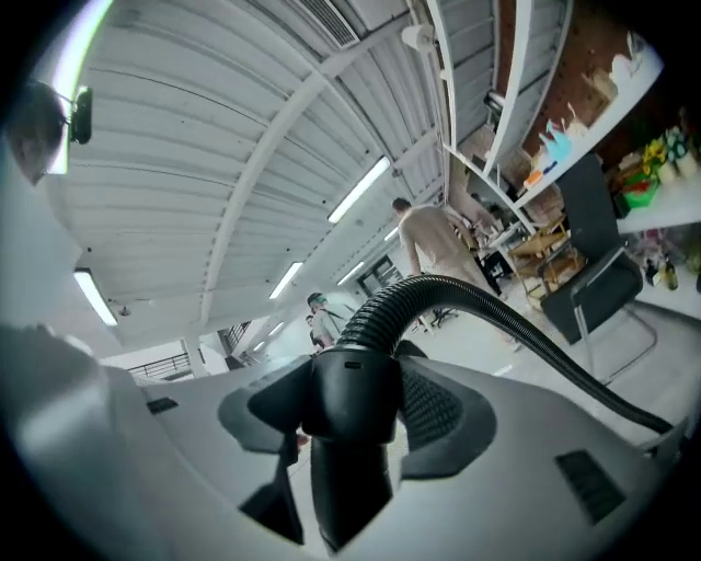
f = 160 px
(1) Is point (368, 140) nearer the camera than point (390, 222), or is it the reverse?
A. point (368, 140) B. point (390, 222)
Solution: A
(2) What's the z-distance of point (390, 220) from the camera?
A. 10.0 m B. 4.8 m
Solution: B
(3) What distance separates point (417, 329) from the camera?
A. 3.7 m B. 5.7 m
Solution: A
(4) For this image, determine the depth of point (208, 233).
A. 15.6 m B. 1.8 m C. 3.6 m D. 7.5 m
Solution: B
